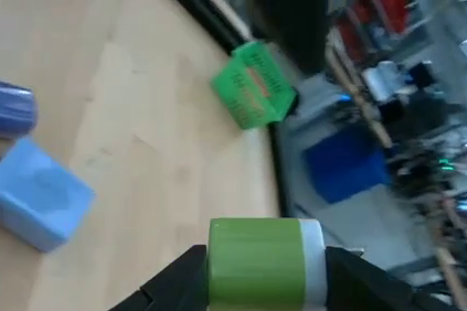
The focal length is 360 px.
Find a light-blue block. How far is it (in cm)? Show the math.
Location: (34, 197)
Edge pixels: (8, 229), (60, 167)
Size in the image = sqrt((60 - 8)**2 + (229 - 167)**2) = 81 px
True size ~ 4.6 cm
Depth = focal length * true size / size in the image = 360 * 4.6 / 81 = 20.4 cm
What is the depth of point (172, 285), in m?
0.077
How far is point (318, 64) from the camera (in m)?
0.165
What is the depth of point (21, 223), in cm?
19.9
